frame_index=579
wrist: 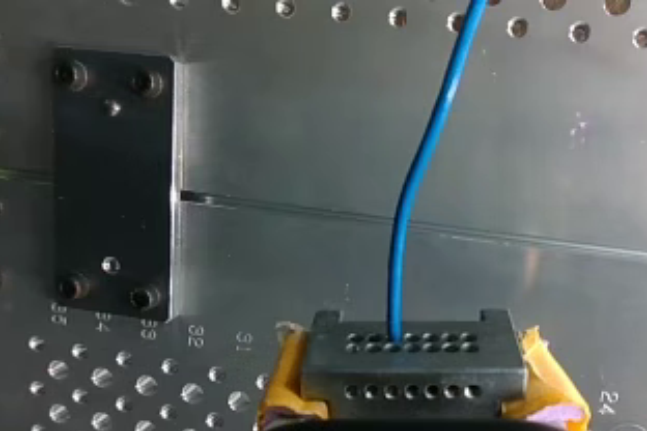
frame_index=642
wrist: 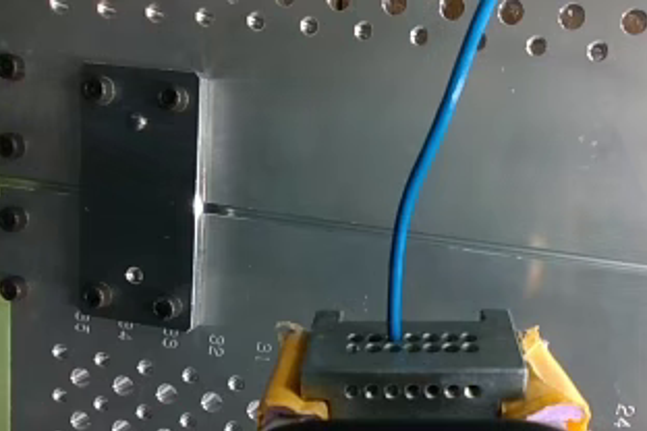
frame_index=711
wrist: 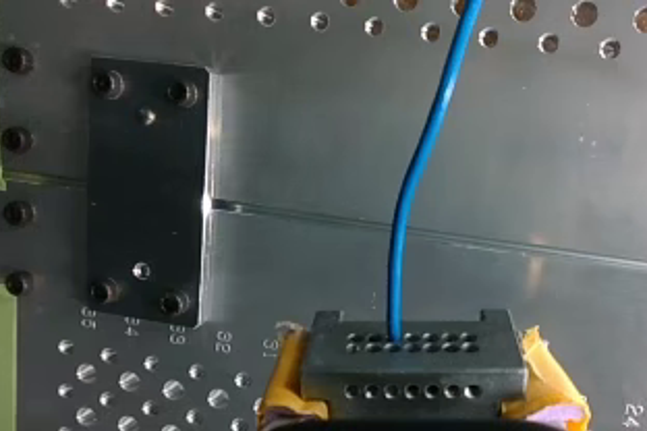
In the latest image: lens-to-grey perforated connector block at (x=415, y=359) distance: 11.6 cm
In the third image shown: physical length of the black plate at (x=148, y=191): 9.9 cm
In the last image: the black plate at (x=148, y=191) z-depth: 24.2 cm
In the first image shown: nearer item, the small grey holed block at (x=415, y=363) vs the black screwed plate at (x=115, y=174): The small grey holed block
